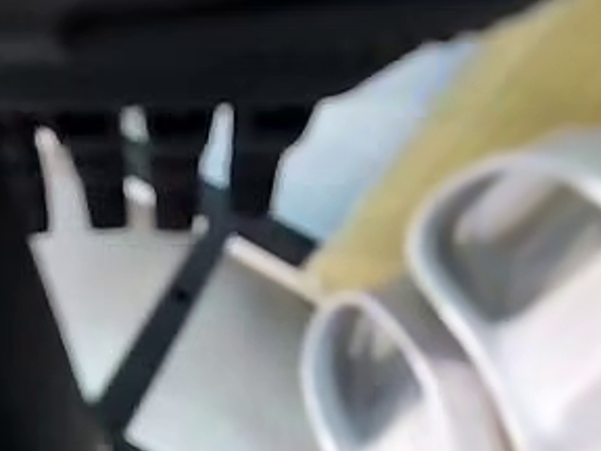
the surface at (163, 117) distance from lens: 10.7 cm.
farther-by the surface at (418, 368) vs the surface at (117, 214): 14.6 cm.
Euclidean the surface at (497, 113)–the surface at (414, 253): 14.4 cm.
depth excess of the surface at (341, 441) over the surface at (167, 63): 26.6 cm.
